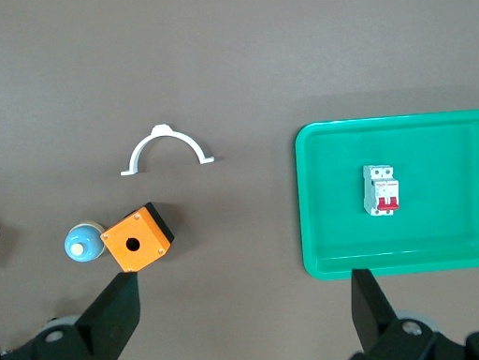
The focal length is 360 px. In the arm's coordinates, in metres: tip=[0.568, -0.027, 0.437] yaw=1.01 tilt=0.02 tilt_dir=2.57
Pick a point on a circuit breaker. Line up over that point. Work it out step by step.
Circuit breaker: at (382, 187)
Where the gripper would land: (259, 156)
Error right in the image ~ 0.183 m
Error up in the image ~ -0.043 m
Image right, in the arm's axes = (cos(yaw), sin(yaw)) = (cos(1.01), sin(1.01)) = (0.532, 0.847)
Image up, in the arm's axes = (-sin(yaw), cos(yaw)) = (-0.847, 0.532)
Move = error right * image right + error up * image up = 0.183 * (0.532, 0.847) + (-0.043) * (-0.847, 0.532) = (0.134, 0.132) m
Goal = tip + move = (0.568, -0.027) + (0.134, 0.132) = (0.702, 0.105) m
Distance to move = sqrt(0.134**2 + 0.132**2) = 0.188 m
Lined up to begin with (within 0.02 m)? 0.188 >= 0.02, so no
